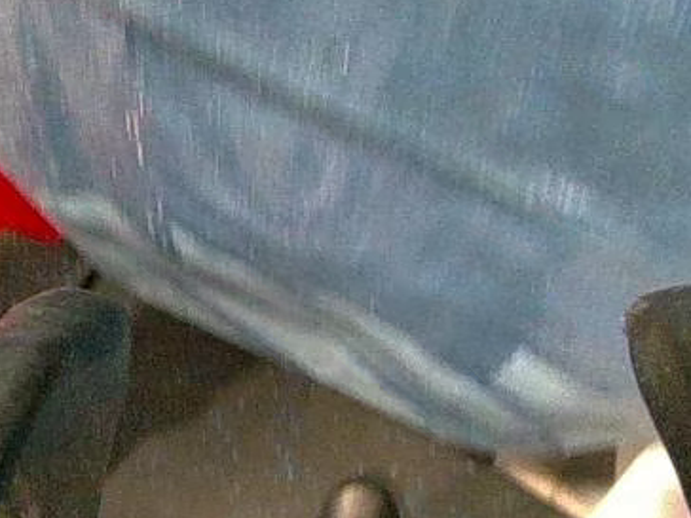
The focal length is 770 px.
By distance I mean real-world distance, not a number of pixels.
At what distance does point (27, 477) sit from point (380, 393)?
0.320m

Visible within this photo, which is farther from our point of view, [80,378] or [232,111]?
[232,111]

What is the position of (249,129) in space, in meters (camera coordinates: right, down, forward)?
(-0.026, -0.034, 0.206)

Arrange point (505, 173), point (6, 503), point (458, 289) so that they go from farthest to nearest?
point (458, 289)
point (505, 173)
point (6, 503)

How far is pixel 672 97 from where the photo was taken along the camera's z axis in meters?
0.138

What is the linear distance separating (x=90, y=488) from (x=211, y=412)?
23.57 inches

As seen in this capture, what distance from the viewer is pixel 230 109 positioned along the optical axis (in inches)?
7.96

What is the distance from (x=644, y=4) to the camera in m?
0.126

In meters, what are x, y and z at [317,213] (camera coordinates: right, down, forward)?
(-0.008, -0.013, 0.227)

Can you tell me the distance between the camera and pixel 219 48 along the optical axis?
18.0 centimetres

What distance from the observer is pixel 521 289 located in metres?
0.211

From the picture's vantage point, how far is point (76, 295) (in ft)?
0.296

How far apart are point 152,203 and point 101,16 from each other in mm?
104

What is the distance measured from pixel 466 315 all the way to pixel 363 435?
431 millimetres

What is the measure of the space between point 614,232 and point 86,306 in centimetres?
12.3

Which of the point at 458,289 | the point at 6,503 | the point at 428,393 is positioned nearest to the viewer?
the point at 6,503

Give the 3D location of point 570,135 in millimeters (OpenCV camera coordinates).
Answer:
(43, -23, 154)

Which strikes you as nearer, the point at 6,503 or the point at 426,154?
the point at 6,503

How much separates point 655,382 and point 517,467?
0.579m

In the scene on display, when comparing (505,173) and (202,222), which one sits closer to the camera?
(505,173)

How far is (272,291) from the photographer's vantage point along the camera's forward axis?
12.44 inches

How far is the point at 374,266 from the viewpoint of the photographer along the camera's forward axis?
0.240m

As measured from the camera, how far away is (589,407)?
0.268 metres
